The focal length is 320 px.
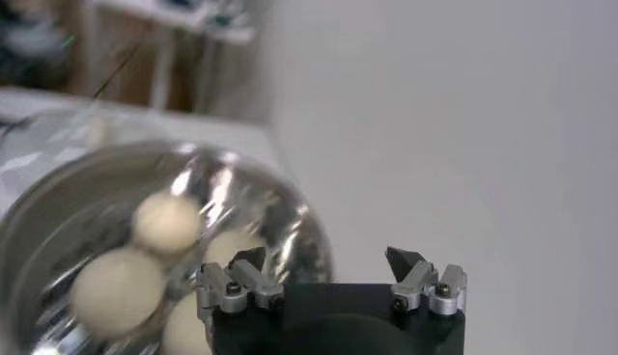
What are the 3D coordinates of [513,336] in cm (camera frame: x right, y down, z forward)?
(21.8, 17.1, 34.1)

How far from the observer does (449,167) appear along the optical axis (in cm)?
42.8

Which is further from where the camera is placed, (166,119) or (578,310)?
(166,119)

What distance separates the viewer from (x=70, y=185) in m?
0.323

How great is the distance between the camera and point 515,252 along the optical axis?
344 mm

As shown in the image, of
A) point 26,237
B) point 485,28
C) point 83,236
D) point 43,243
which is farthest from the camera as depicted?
point 485,28

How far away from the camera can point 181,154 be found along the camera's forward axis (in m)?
0.420

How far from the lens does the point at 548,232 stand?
317 mm

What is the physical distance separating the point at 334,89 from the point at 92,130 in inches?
20.10

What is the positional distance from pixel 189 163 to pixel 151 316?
0.201 metres

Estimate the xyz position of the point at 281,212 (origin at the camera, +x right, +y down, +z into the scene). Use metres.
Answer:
(-0.044, 0.047, 0.442)

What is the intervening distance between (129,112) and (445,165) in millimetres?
674

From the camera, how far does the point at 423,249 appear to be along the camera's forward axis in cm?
45.4

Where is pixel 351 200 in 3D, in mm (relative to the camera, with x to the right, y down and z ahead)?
(77, 42, 622)

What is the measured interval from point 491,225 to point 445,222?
65 millimetres

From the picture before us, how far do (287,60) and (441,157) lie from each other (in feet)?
2.191

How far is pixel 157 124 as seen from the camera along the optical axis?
2.360ft

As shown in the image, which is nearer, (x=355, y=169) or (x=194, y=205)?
(x=194, y=205)

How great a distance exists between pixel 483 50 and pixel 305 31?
22.87 inches

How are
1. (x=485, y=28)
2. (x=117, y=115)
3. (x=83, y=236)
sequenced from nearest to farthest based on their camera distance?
(x=83, y=236) → (x=485, y=28) → (x=117, y=115)

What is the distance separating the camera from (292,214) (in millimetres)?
435

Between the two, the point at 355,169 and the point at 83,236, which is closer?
the point at 83,236

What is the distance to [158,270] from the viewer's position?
33.4 cm
